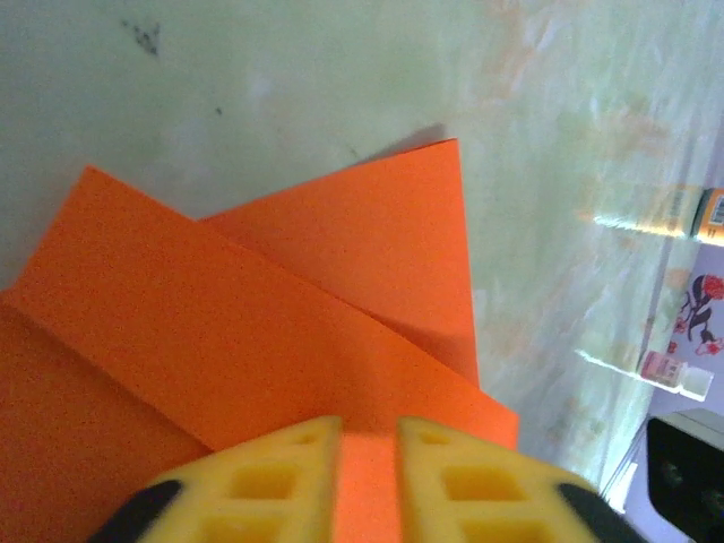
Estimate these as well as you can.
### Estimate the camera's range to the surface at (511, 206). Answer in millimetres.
130 millimetres

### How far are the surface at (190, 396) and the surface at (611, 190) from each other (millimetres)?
197 millimetres

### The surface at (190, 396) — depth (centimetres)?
6.7 centimetres

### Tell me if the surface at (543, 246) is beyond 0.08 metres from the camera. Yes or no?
yes

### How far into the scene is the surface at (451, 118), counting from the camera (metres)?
0.097 metres

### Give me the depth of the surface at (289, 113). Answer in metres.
0.067 metres

